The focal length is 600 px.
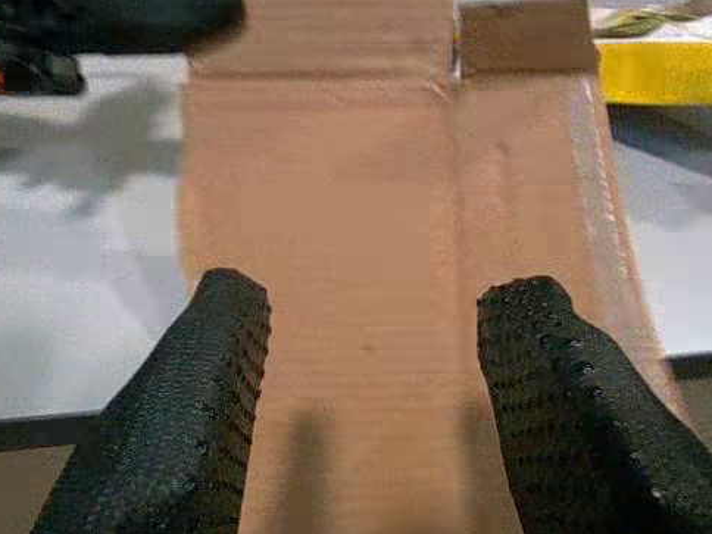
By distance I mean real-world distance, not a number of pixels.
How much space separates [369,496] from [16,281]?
160 millimetres

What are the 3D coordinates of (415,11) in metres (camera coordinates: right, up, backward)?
(0.022, 0.093, -0.214)

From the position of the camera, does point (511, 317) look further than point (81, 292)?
No

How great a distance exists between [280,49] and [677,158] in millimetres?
244

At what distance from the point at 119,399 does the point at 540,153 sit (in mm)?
176

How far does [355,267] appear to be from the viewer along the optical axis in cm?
19.8

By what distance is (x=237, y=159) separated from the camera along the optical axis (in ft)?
0.69

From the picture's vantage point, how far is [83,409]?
188mm

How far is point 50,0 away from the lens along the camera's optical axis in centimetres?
20.6

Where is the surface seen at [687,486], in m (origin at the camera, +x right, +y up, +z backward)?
(0.032, -0.021, -0.059)

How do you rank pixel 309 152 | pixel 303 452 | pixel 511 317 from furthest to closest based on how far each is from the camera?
1. pixel 309 152
2. pixel 303 452
3. pixel 511 317

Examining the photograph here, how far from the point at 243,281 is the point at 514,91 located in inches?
6.14

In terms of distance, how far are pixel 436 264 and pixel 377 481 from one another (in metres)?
0.07

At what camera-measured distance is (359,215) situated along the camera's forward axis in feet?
0.67

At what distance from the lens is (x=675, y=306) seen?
0.803 feet

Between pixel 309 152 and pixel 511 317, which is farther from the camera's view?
pixel 309 152

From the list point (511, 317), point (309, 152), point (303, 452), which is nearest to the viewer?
point (511, 317)

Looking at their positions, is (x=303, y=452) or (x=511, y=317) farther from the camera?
(x=303, y=452)

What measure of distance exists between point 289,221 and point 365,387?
0.204 ft

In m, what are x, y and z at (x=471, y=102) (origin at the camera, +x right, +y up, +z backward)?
(0.041, 0.059, -0.214)

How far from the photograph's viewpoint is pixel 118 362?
0.20 metres

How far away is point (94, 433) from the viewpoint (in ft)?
0.21

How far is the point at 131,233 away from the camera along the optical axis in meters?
0.26
